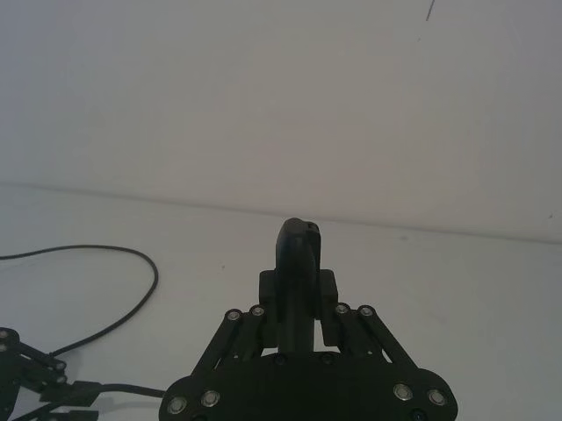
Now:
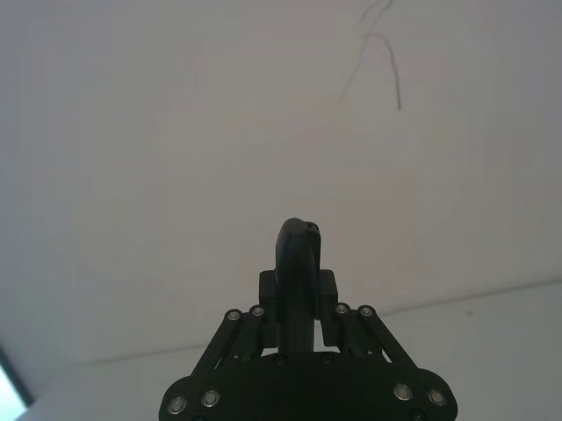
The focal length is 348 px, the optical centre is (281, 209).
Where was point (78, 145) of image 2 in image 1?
out of view
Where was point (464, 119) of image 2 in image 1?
[480, 55]
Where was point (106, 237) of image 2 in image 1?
[67, 48]
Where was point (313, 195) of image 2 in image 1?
[308, 79]
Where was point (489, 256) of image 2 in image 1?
[440, 197]
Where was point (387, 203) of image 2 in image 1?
[374, 114]
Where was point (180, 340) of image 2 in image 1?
[120, 188]
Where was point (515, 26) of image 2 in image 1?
out of view
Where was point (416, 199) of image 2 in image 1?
[402, 120]
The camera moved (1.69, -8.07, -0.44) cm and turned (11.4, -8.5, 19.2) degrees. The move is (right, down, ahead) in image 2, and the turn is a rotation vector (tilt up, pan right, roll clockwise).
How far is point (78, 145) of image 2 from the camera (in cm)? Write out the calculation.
Match in image 1: out of view, so can't triangulate
Estimated depth: about 58.6 cm
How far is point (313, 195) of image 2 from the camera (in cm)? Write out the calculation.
Match in image 1: (308, 79)
Lens distortion: small
Corrected for the turn = (308, 79) rotated by (-11.4, 8.5, -19.2) degrees = (325, 141)
Shift in y = 141 - 195 = -54 px
Pixels from centre = 141 - 209 = -68 px
Depth = (focal length * move down - pixels from centre * move ahead) / shift = (348 * (-8.07) - (-68) * (-0.44)) / (-54) = (-2808.36 - 29.92) / (-54) = -2838.28 / (-54) = 52.6 cm
